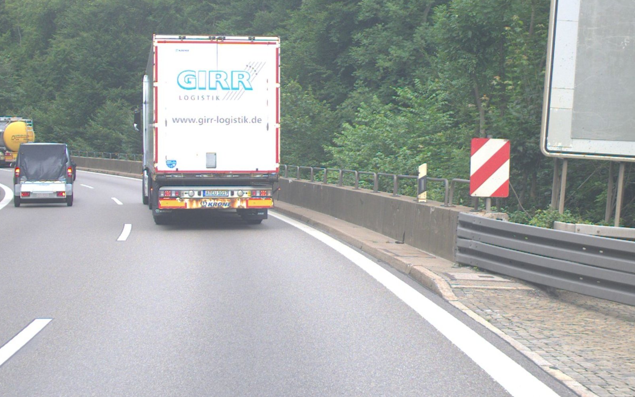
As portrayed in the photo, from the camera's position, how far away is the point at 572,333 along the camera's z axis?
1256cm

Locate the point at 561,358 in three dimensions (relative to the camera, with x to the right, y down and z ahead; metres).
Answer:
(1.95, 1.27, 10.97)

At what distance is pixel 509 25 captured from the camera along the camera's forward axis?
34479mm

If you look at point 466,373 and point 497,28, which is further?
point 497,28

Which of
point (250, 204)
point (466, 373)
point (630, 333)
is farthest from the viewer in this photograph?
point (250, 204)

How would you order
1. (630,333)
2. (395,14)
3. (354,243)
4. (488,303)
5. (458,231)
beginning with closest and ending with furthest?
(630,333) → (488,303) → (458,231) → (354,243) → (395,14)

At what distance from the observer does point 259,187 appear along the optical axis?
27.2m

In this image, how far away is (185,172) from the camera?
2681cm

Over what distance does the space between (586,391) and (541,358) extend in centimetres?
170

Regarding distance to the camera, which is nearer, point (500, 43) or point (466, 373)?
point (466, 373)

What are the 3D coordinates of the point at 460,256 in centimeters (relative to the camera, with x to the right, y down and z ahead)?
(195, 79, 1870)

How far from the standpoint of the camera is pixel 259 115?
1060 inches

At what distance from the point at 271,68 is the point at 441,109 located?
2809 cm

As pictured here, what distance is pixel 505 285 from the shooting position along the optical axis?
1568cm

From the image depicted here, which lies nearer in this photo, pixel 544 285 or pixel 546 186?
pixel 544 285

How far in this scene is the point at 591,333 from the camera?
12623 millimetres

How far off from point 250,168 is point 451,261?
8645 millimetres

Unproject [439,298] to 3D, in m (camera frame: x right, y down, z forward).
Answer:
(1.35, 1.10, 15.10)

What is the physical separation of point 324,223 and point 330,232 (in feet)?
8.12

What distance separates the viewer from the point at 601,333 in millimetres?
12728

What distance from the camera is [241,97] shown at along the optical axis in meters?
26.9

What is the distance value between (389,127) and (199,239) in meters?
29.1

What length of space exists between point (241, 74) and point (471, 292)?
12533 mm
